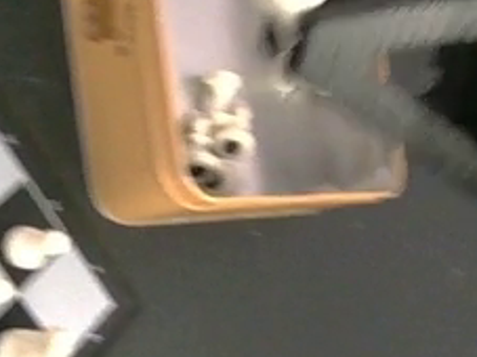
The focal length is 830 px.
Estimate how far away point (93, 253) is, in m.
0.339
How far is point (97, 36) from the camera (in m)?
0.359
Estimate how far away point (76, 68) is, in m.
0.368
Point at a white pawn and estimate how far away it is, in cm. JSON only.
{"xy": [30, 244], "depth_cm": 30.6}
